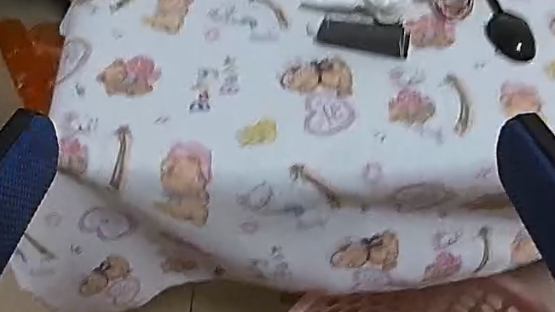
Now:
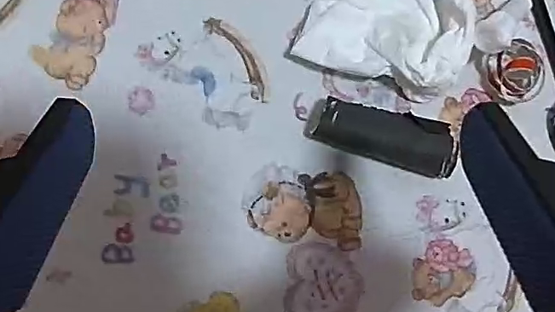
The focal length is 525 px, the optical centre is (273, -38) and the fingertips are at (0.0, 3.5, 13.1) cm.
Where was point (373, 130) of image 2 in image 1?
[353, 31]
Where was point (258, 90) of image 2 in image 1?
[284, 24]
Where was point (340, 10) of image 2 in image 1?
out of view
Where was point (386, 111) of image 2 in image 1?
[362, 23]
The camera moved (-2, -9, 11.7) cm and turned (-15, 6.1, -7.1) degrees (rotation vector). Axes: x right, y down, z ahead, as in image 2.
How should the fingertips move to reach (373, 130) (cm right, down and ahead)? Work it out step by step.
Match in image 1: (353, 31)
Lens distortion: small
Corrected for the turn = (353, 31) rotated by (15, -6.1, 7.1) degrees = (296, -101)
Disparity in y = -101 − 130 = -231 px
Pixels from centre = -101 − (-38) = -63 px
Depth = (focal length × move down − pixels from centre × move ahead) / disparity = (525 × (-9) − (-63) × 11.7) / (-231) = (-4725 − (-737.1)) / (-231) = -3987.9 / (-231) = 17.3 cm
Right of the camera ≈ 3.4 cm
Down from the camera ≈ 5.8 cm
From the fingertips = (right, down, depth) − fingertips = (3.4, 5.8, 17.3) − (0.0, 3.5, 13.1) = (3.4, 2.3, 4.2) cm
Between the fingers? no
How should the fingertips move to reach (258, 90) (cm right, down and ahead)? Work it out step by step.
Match in image 1: (284, 24)
Lens distortion: small
Corrected for the turn = (284, 24) rotated by (15, -6.1, 7.1) degrees = (229, -117)
Disparity in y = -117 − 90 = -207 px
Pixels from centre = -117 − (-38) = -79 px
Depth = (focal length × move down − pixels from centre × move ahead) / disparity = (525 × (-9) − (-79) × 11.7) / (-207) = (-4725 − (-924.3)) / (-207) = -3800.7 / (-207) = 18.4 cm
Right of the camera = (x − centre x) × depth / focal length = (258 − 273) × 18.4 / 525 = -0.5 cm
Down from the camera = (y − centre y) × depth / focal length = (90 − (-38)) × 18.4 / 525 = 4.5 cm
From the fingertips = (right, down, depth) − fingertips = (-0.5, 4.5, 18.4) − (0.0, 3.5, 13.1) = (-0.5, 1.0, 5.3) cm
Between the fingers? no
